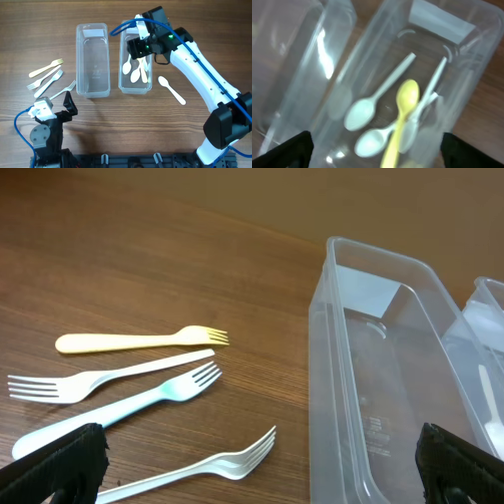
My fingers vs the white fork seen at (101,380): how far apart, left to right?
13.5cm left
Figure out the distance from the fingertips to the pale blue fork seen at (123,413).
19.5cm
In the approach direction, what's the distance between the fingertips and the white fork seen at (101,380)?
15.3cm
